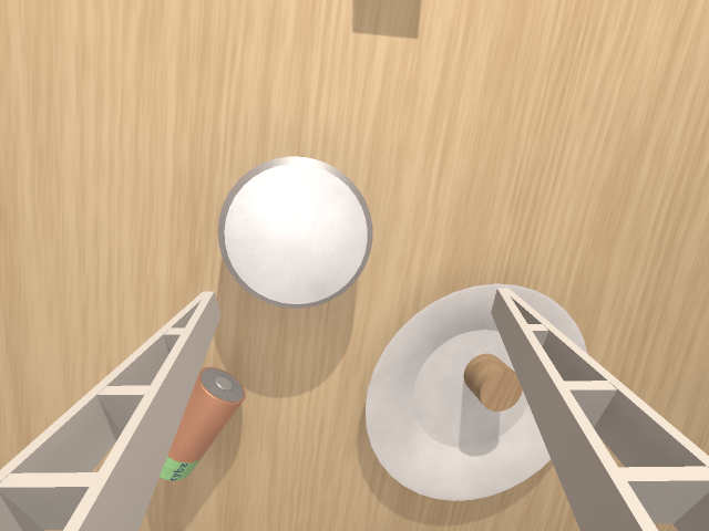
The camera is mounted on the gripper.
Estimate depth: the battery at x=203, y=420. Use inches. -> Looks like 8.5 inches.
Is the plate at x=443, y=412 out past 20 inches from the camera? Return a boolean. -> false
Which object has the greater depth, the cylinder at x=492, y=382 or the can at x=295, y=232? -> The cylinder is further away.
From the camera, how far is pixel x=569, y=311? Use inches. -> 11.2 inches.
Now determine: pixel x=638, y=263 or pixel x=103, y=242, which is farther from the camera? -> Farther: pixel x=638, y=263
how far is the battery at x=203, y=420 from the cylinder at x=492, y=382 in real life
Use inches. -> About 7.3 inches.
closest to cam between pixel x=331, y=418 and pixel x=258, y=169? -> Pixel x=258, y=169 sits closer.
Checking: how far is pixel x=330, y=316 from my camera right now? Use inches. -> Somewhere near 9.9 inches.
